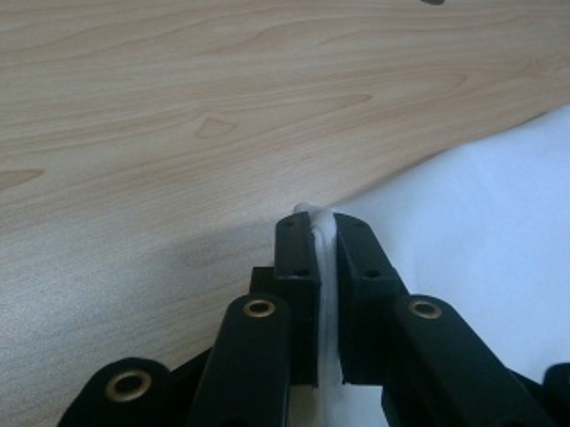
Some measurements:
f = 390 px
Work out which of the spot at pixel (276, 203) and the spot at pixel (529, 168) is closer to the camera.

the spot at pixel (276, 203)

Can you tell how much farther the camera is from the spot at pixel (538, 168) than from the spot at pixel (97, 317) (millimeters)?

112 mm

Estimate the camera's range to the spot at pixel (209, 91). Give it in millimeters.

192 mm

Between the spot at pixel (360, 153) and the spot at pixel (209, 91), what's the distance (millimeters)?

84 mm

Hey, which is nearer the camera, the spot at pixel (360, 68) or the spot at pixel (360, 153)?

the spot at pixel (360, 153)

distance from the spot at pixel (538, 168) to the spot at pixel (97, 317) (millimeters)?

253 mm

